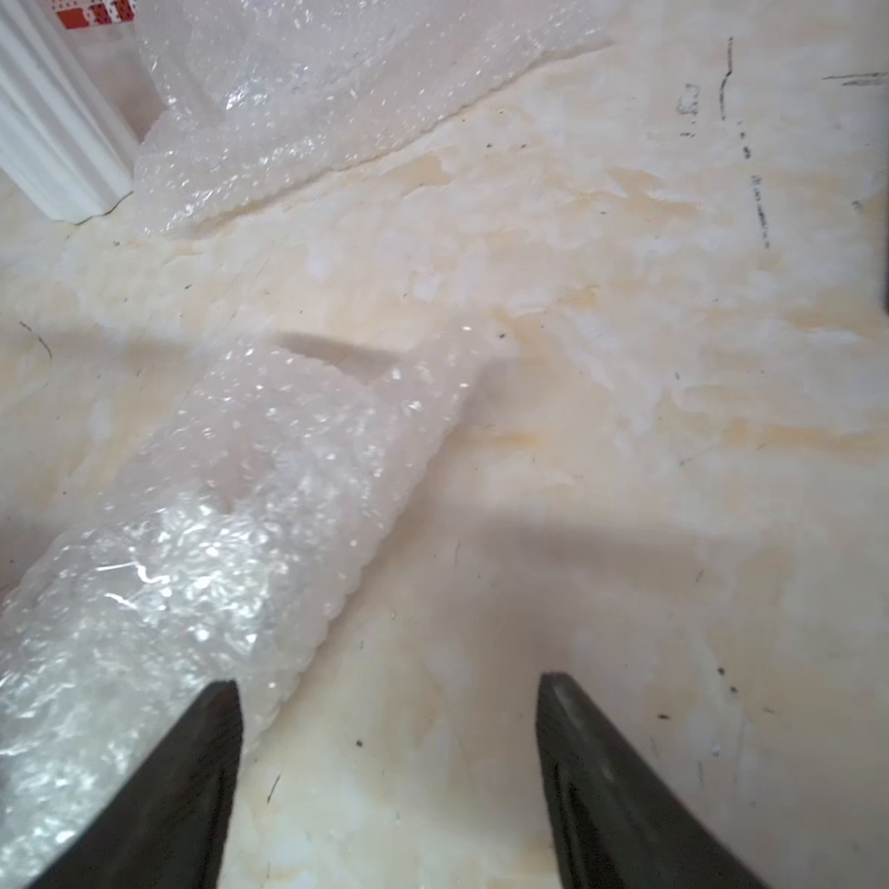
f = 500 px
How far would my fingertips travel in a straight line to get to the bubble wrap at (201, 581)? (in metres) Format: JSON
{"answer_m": 0.085}

